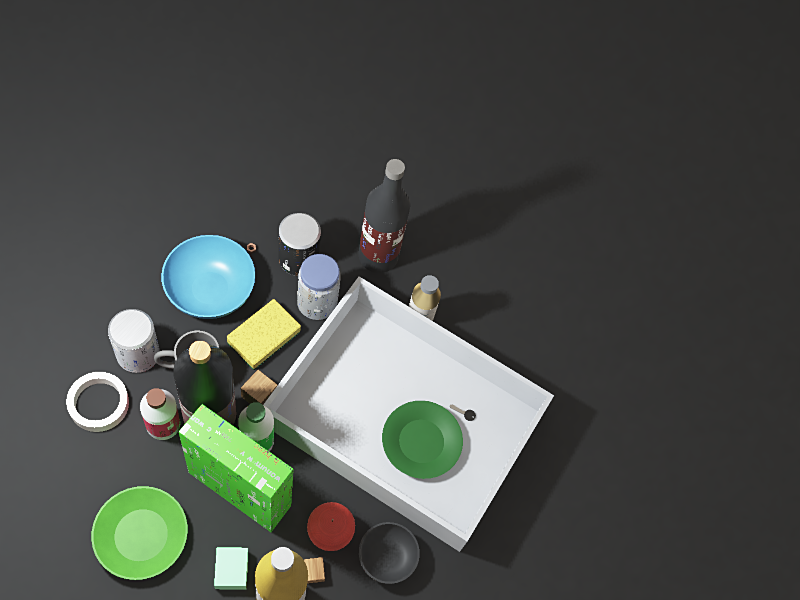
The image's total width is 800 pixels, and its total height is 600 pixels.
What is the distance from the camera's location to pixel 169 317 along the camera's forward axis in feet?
6.087

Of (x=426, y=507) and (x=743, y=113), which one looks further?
(x=743, y=113)

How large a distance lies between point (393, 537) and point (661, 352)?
24.22 inches

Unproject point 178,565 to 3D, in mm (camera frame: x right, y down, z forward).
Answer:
(-355, 426, 1670)

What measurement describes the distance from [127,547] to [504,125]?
1092 millimetres

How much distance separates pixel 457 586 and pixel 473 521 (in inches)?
4.63

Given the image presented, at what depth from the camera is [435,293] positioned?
1802 millimetres

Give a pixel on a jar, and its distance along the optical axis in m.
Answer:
(318,286), 1.771 m

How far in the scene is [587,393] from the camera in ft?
6.170

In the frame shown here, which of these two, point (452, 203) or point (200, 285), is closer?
point (200, 285)

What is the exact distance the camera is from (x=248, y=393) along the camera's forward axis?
176.2 centimetres

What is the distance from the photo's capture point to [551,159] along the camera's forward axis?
2097mm

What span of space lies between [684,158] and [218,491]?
1.150 m

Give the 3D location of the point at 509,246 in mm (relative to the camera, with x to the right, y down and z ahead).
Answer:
(210, -103, 1997)

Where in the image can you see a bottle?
[160,414]

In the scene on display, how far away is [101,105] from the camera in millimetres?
2035

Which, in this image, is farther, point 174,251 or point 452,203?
point 452,203

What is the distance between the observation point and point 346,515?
167.0cm

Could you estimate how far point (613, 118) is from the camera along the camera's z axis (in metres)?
2.160
